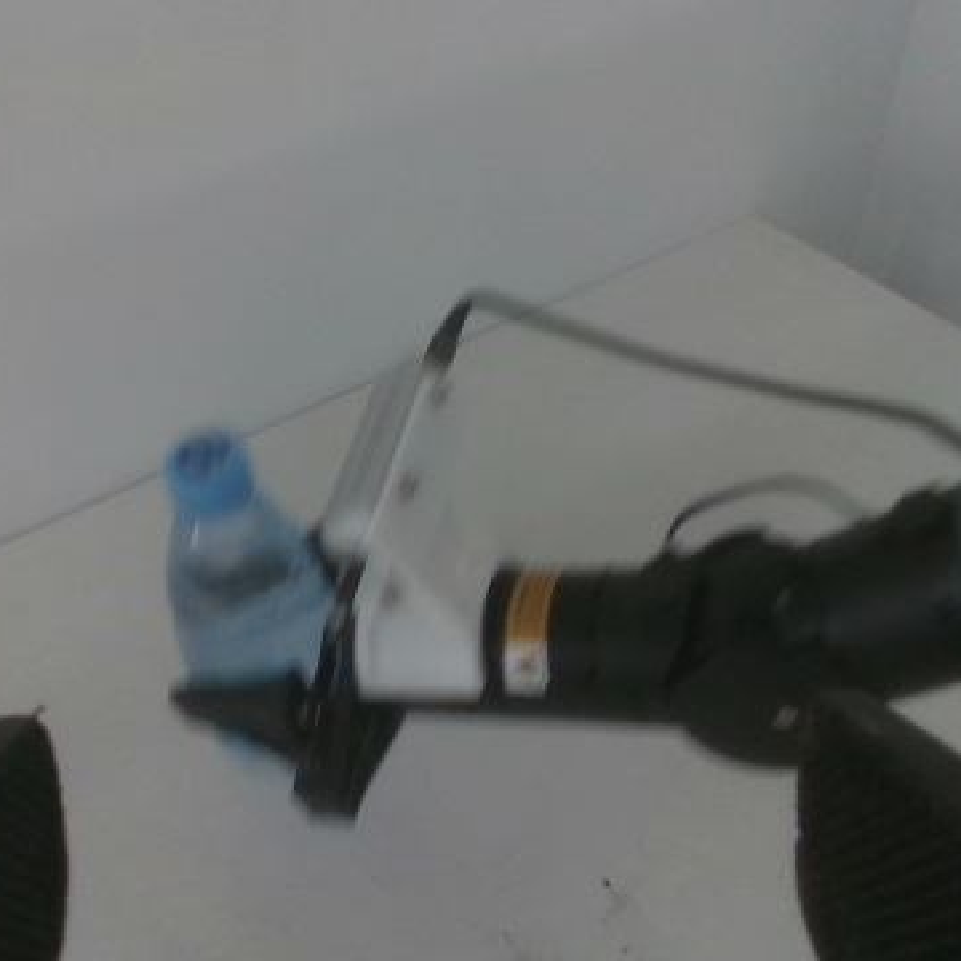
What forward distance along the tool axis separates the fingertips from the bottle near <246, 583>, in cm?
Projected onto the approach axis, the distance from the fingertips to the bottle near <246, 583> comes to 31.9 centimetres.
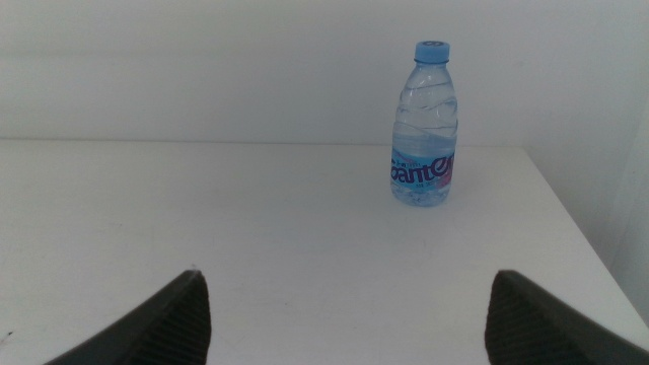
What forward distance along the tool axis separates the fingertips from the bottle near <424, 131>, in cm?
Projected onto the approach axis, the distance from the fingertips to the bottle near <424, 131> comes to 33.6 centimetres.
